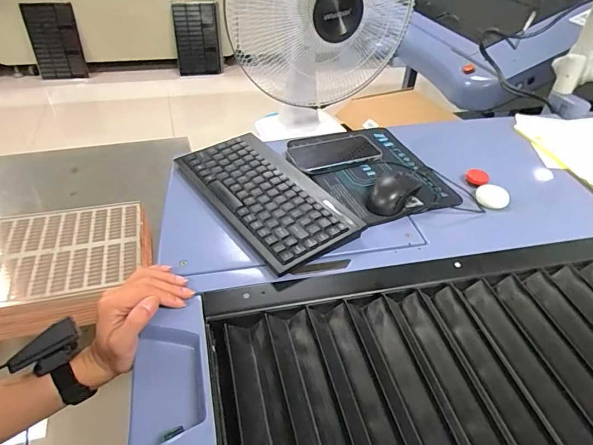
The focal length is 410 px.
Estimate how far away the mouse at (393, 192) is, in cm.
63.6
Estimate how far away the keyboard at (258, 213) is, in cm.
61.9
